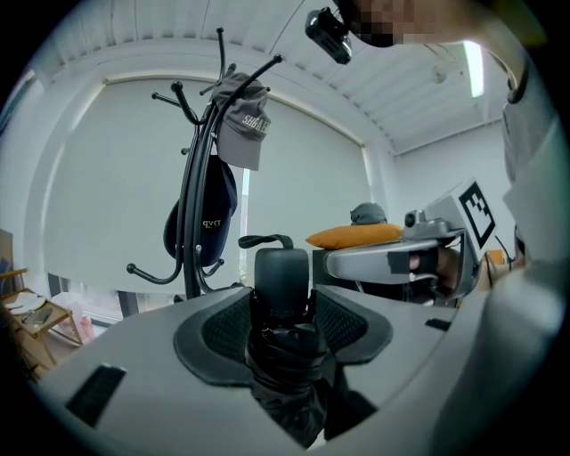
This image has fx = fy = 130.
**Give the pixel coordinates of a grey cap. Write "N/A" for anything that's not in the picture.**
242,126

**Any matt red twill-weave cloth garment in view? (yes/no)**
no

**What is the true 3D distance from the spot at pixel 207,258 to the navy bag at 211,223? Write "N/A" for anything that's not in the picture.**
roughly 3.8 inches

